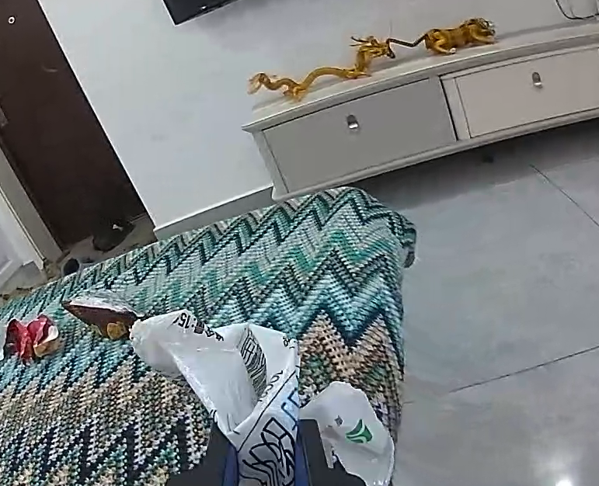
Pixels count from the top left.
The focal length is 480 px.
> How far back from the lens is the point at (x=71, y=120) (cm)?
About 236.8 cm
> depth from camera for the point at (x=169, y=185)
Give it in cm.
About 192.1 cm
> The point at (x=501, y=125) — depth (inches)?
About 57.5 in
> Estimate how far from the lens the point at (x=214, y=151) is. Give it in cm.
About 183.8 cm
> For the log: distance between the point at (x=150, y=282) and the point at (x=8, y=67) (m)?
About 2.520 m
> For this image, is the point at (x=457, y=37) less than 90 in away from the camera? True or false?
True
